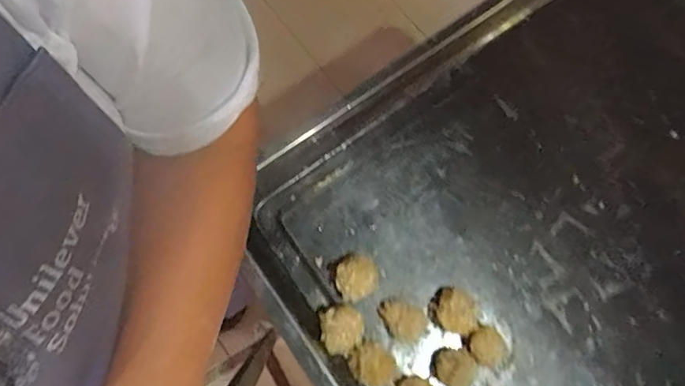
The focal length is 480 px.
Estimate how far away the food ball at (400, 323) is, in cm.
39.9
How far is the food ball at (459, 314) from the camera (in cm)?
40.1
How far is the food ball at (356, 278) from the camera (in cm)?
40.4
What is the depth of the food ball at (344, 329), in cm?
39.3
